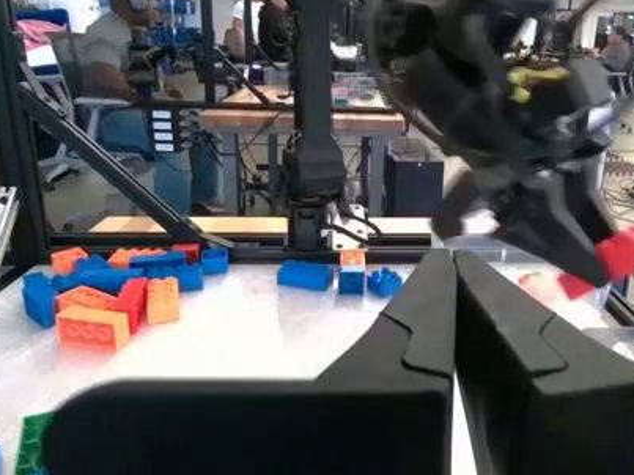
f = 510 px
What's the spacing between the jaw tips and the green block seen at (27,436) (millimetres)?
roughly 393 mm

